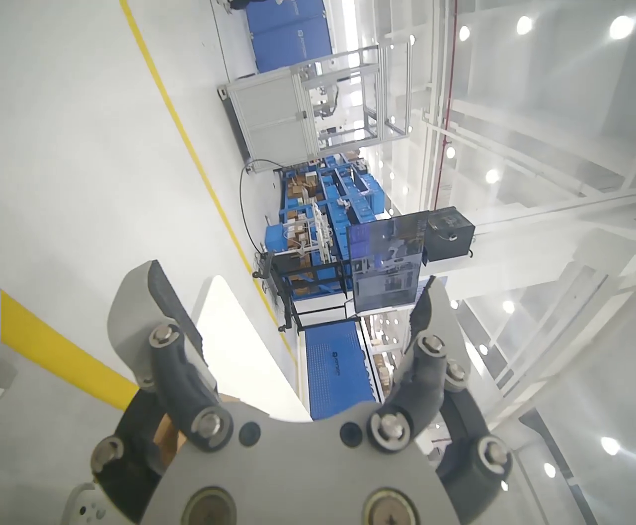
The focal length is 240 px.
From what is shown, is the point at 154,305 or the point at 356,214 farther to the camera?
the point at 356,214

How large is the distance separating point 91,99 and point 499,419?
7.140 meters

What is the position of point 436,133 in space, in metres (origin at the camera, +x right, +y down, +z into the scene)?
(3.070, -3.073, 5.332)

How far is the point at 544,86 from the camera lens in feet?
9.941

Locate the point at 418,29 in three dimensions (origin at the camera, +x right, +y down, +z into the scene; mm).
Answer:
(2407, -4969, 4591)

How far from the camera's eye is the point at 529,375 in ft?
12.903

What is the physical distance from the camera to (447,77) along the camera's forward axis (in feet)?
15.652

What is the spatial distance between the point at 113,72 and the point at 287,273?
231.6 centimetres

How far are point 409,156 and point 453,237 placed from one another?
3.626 metres

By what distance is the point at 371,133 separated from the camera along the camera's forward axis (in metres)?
3.040

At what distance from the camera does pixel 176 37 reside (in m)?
1.637

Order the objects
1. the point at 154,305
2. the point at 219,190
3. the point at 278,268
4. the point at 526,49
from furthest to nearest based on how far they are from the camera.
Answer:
the point at 526,49 → the point at 278,268 → the point at 219,190 → the point at 154,305

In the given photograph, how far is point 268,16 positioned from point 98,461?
7.157 metres

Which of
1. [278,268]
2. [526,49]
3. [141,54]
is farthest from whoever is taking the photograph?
[526,49]

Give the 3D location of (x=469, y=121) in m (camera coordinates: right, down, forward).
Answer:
(3.416, -2.999, 4.661)

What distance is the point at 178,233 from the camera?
132.8cm

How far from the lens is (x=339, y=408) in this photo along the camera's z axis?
3.230 m

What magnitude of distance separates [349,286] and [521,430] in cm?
462.6

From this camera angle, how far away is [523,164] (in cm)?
379.6

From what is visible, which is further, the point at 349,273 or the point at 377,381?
the point at 377,381

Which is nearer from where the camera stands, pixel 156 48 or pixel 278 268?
pixel 156 48

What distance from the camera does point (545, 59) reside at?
9.491ft

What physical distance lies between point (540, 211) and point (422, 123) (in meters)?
3.379
